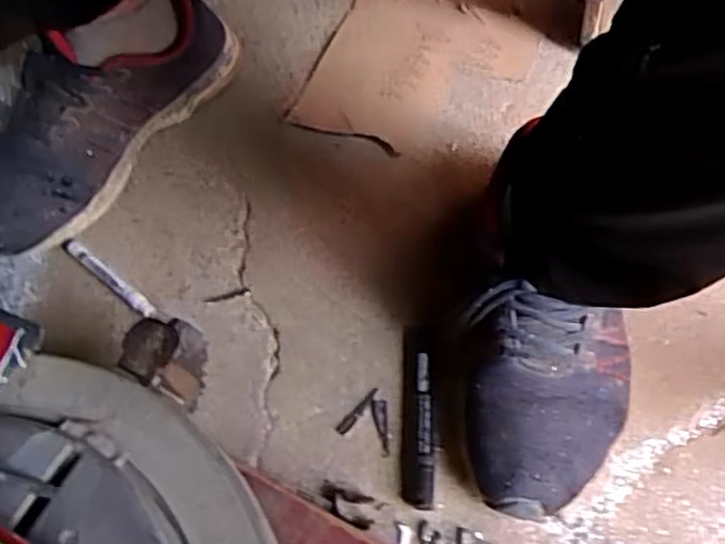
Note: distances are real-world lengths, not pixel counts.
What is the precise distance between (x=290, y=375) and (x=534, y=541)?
0.203 meters

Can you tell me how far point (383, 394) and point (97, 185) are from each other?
0.958ft

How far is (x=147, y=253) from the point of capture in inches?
23.78

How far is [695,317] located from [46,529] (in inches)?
17.90

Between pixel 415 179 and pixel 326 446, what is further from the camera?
pixel 415 179

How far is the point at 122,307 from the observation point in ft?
1.919

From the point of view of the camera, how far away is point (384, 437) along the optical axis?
52.0 centimetres

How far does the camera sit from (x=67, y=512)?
400 millimetres

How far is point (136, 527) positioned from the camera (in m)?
0.392

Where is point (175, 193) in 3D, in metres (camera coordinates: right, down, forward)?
(-0.160, -0.067, 0.635)

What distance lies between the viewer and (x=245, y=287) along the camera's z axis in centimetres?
58.8

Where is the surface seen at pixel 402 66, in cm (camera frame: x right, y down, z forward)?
(3.7, -18.9, 68.2)

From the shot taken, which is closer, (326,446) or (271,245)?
(326,446)

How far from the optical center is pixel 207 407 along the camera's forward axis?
53.2cm

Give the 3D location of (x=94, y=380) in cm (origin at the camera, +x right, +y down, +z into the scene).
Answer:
(-16.7, 6.8, 46.2)

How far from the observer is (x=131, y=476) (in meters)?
0.409

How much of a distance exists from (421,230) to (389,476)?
198 millimetres

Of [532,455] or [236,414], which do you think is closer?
[532,455]

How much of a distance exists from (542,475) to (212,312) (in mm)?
273

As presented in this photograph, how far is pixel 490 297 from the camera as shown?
18.86 inches

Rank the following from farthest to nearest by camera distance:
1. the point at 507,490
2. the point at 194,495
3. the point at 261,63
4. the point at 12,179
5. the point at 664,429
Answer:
the point at 261,63, the point at 12,179, the point at 664,429, the point at 507,490, the point at 194,495

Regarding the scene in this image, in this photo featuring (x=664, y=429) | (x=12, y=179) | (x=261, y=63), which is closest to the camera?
(x=664, y=429)

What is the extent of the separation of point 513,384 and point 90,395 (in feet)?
0.869
